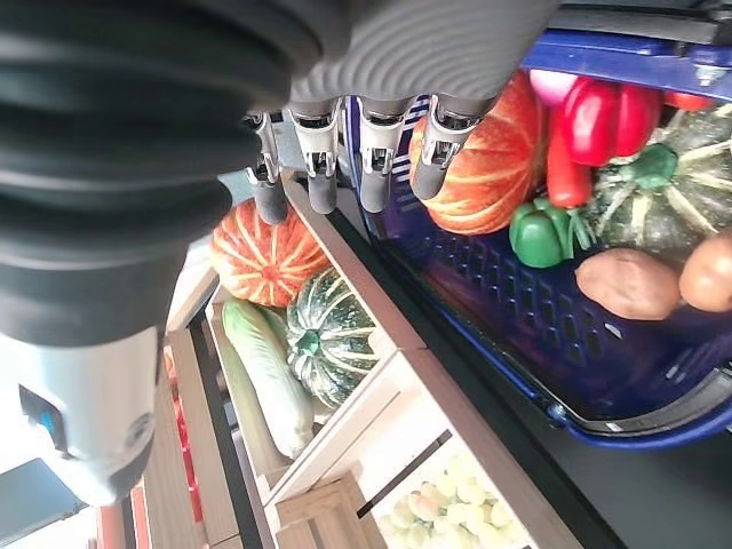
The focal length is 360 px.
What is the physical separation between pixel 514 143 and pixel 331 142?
34.2 centimetres

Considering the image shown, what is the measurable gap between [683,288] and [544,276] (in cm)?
13.7

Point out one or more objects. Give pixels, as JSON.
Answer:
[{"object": "long pale green vegetable", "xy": [263, 367]}]

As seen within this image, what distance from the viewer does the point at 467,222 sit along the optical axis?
0.466 meters

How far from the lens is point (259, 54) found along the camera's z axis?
2.13 inches

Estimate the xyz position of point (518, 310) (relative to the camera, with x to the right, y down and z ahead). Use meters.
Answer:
(0.207, 0.021, 0.436)

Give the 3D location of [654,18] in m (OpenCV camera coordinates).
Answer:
(0.150, -0.134, 0.172)

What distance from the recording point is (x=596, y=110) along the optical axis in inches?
12.48

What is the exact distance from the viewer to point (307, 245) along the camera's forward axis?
618 mm

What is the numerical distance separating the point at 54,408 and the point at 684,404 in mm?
321

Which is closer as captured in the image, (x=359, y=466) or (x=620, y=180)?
(x=620, y=180)

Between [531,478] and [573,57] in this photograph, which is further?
[531,478]

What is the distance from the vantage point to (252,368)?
65.2cm

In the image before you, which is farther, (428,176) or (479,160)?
(479,160)

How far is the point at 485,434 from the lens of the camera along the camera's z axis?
0.365m

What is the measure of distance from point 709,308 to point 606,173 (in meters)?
0.168

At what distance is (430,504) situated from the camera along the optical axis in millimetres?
535

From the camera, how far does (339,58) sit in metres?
0.073
